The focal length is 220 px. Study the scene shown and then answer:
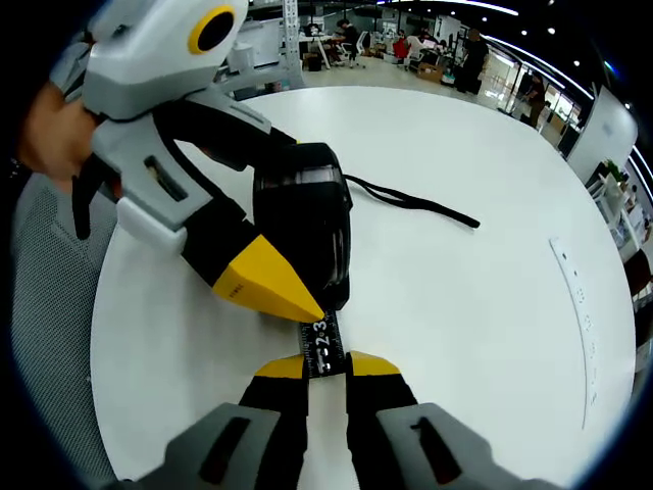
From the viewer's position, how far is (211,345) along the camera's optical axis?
12.3 cm

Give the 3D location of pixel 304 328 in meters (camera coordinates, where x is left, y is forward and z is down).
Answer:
(0.015, 0.121, 0.044)

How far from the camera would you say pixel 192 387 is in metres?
0.106

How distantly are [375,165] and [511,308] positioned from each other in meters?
0.193

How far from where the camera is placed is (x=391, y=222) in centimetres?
17.4

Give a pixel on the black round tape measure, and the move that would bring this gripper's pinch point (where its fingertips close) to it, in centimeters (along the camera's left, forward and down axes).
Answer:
[303, 210], offset (1.5, -4.1, -7.9)

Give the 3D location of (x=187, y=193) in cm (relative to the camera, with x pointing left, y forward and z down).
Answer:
(5.2, 6.4, -2.2)

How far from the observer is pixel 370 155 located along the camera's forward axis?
0.221m

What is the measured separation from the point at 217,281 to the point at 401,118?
0.339 meters

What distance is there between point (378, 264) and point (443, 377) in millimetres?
94

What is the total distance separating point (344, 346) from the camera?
4.95 inches

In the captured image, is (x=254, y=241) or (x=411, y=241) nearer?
(x=254, y=241)

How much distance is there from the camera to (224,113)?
0.098 metres

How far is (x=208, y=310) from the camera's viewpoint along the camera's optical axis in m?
0.136

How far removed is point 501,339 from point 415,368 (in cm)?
8.0

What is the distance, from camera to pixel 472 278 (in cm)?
14.7

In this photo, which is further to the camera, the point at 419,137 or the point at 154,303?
the point at 419,137

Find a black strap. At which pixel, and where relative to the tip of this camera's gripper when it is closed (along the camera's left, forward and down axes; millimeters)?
(409, 202), offset (-67, 55, -107)

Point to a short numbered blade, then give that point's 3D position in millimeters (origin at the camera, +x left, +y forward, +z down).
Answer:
[319, 343], at (6, 116, 52)

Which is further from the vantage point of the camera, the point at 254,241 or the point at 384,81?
the point at 384,81
